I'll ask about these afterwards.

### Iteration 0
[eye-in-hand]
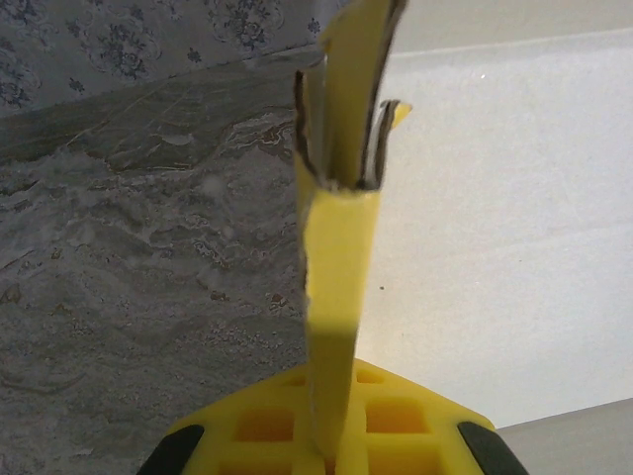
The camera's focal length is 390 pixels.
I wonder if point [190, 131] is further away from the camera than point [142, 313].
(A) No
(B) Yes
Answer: B
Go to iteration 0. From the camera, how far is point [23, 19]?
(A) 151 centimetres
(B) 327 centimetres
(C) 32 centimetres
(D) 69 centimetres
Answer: C
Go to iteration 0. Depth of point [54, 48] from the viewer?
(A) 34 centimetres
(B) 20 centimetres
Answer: A

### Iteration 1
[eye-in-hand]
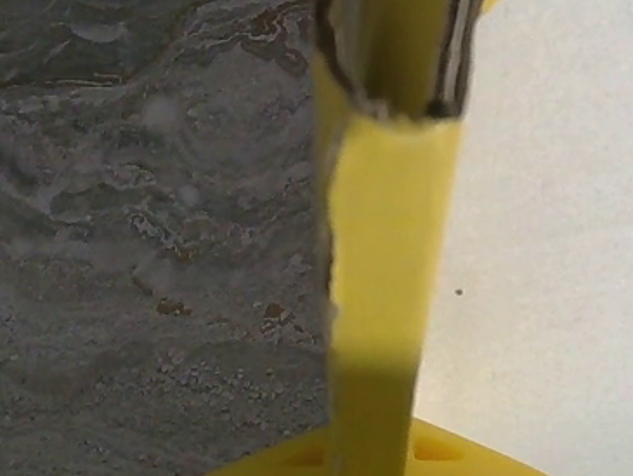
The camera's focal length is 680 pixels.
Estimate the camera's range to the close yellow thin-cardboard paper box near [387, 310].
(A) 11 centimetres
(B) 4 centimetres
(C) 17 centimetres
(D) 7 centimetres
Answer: B
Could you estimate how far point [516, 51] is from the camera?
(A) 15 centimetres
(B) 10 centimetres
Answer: B
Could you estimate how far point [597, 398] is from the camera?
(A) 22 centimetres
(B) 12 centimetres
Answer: B

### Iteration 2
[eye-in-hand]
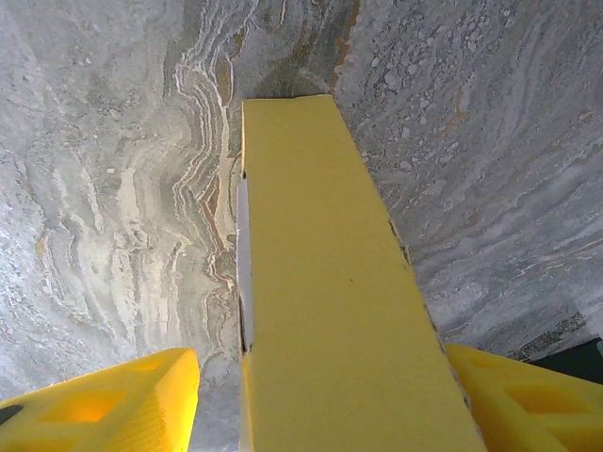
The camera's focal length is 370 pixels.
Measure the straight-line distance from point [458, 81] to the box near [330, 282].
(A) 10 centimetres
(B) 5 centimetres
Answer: A
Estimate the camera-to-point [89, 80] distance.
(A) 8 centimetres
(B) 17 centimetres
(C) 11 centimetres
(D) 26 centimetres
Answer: C

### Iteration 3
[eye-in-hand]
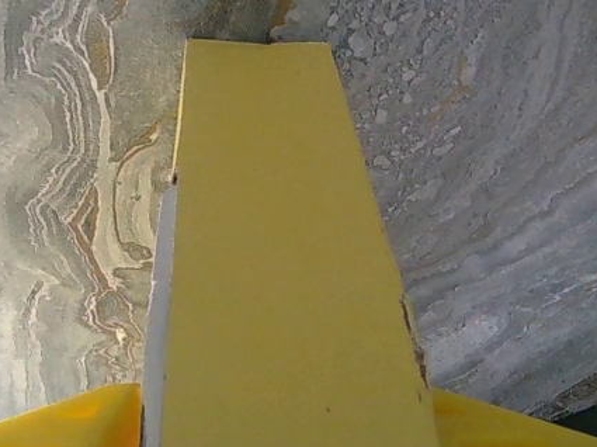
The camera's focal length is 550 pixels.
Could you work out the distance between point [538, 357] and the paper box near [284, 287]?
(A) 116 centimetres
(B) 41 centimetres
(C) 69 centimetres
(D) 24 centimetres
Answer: D
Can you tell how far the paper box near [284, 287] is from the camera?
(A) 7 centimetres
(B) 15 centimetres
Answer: A
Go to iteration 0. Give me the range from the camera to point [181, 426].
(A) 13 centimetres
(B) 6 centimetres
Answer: B
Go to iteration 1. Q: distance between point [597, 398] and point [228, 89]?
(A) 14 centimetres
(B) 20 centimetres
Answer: B
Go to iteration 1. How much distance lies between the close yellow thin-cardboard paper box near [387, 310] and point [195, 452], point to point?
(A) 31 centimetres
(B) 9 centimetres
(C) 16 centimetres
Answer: C
